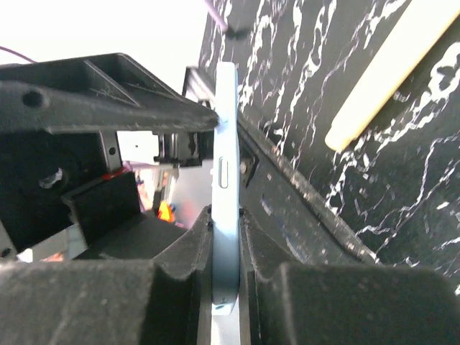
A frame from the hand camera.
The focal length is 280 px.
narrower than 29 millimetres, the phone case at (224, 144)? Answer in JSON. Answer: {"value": true}
